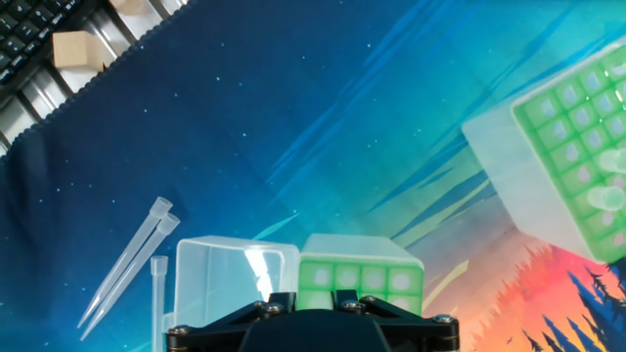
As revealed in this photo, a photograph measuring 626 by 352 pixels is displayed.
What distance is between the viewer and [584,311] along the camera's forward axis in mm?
429

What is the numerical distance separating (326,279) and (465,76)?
249mm

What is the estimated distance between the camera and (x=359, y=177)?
42.8 centimetres

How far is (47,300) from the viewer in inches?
17.02

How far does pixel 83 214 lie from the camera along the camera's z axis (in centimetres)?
43.1

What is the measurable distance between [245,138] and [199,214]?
8.7cm

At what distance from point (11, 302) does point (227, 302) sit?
0.697ft

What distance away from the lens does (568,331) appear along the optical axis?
1.411 feet

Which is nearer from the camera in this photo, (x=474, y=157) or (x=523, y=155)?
(x=523, y=155)

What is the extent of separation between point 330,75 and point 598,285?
0.329m

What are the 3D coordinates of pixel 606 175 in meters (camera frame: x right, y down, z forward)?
(0.192, -0.005, 0.294)

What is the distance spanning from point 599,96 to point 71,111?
44.4 cm

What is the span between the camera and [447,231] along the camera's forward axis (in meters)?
0.428

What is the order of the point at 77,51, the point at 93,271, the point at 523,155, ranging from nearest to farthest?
the point at 523,155
the point at 77,51
the point at 93,271

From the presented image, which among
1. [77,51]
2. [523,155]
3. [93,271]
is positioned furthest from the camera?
[93,271]

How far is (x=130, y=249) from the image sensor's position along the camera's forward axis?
16.96 inches

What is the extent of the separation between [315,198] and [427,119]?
0.132m

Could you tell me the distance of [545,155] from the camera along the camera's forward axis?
0.295m

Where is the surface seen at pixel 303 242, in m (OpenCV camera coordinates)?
(-0.013, 0.058, 0.430)

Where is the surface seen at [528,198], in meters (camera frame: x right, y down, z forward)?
(0.169, 0.012, 0.353)

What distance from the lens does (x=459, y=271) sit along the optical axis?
0.429m

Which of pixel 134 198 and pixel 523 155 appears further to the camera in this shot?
pixel 134 198

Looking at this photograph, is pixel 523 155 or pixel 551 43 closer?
pixel 523 155
